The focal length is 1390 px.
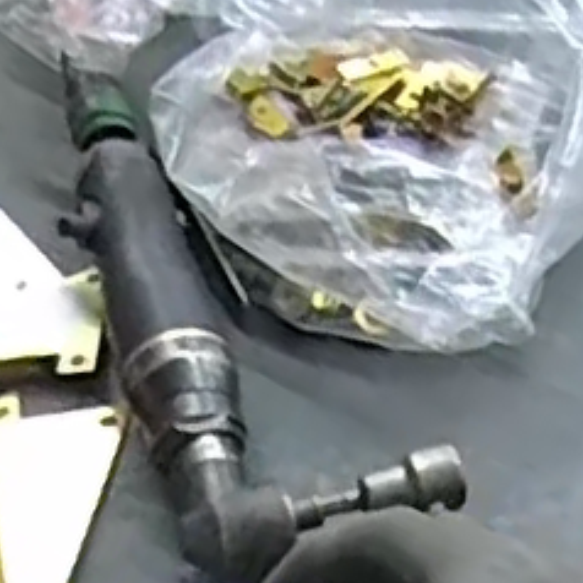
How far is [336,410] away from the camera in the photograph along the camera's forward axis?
52.8cm

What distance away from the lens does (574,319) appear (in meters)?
0.538

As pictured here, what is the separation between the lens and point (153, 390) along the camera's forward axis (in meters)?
0.504

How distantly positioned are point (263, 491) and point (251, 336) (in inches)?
3.65

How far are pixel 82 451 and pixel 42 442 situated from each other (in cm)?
1.6

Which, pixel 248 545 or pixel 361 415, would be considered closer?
pixel 248 545

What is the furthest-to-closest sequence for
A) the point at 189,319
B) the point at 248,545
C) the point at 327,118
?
1. the point at 327,118
2. the point at 189,319
3. the point at 248,545

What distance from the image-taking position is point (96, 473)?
0.517 metres

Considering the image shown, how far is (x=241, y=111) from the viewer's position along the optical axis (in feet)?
1.975

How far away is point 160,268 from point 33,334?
0.061 m

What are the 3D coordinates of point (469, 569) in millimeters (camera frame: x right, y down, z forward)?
(44, 69, 341)

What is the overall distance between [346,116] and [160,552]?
0.203 meters

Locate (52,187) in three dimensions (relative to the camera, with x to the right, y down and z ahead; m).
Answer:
(-0.105, -0.046, 0.626)

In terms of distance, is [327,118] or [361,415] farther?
[327,118]

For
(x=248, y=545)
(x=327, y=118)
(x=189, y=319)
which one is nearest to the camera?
(x=248, y=545)

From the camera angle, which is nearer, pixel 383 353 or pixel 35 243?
pixel 383 353

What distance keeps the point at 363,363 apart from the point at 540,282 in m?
0.075

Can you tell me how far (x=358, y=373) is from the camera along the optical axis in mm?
534

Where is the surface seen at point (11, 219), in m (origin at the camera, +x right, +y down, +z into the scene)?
(-0.121, -0.031, 0.615)

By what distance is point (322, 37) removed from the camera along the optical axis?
0.623m

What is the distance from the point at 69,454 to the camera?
0.521m

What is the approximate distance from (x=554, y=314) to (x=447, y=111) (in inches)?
3.98

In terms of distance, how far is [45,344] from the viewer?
0.557 meters
